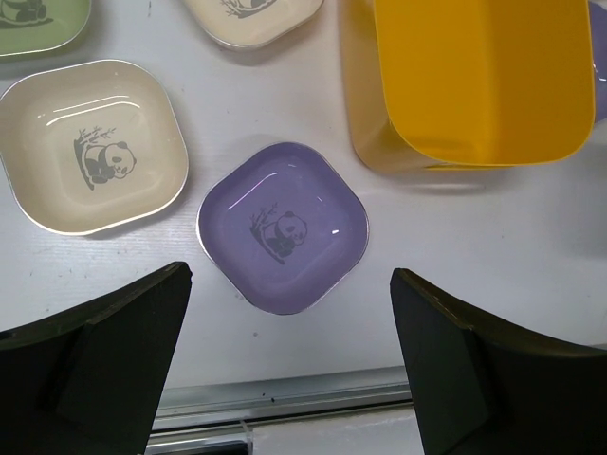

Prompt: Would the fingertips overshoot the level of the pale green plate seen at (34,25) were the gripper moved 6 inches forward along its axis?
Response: No

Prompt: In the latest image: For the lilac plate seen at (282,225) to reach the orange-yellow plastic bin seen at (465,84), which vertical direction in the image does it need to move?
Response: Up

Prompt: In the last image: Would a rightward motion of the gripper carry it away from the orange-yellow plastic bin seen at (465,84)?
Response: No

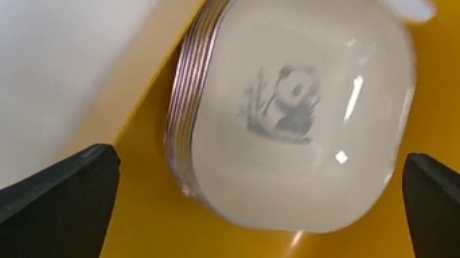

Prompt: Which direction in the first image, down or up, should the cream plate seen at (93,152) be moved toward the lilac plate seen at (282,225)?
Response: Down

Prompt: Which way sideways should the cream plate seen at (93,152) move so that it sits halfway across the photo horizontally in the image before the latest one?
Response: Right

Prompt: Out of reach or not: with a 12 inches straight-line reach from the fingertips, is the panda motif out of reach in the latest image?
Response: No

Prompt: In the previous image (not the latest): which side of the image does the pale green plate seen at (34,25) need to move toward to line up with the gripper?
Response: Right

